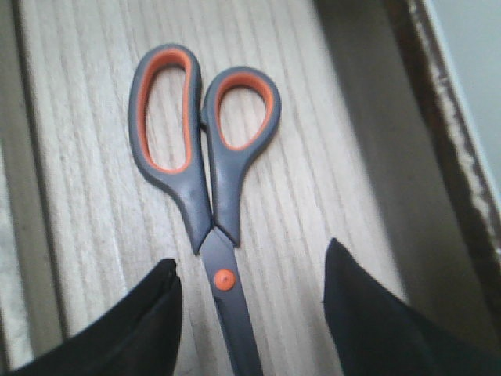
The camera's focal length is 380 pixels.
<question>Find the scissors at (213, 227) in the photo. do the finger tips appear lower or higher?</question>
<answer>lower</answer>
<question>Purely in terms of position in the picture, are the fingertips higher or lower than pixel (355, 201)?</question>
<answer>lower</answer>
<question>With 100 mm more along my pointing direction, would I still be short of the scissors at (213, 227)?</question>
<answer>no</answer>
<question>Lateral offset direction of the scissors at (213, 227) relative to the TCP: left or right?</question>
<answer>left</answer>
